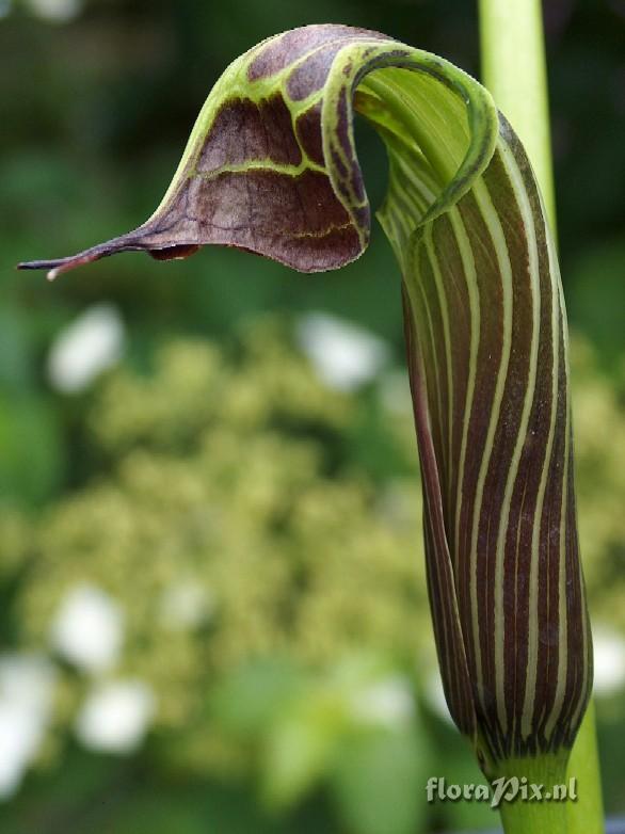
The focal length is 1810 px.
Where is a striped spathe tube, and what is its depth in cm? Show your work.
Location: (452, 335)
Edge pixels: (298, 31), (570, 746)
Span in pixels = √((570 − 298)² + (746 − 31)²) = 765 px
Physical span ≈ 11.5 cm
Depth = focal length × physical span ÷ span in pixels = 1810 × 11.5 ÷ 765 = 27.2 cm
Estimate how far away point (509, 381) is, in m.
0.272
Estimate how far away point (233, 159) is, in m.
0.259
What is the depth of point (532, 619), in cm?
28.2
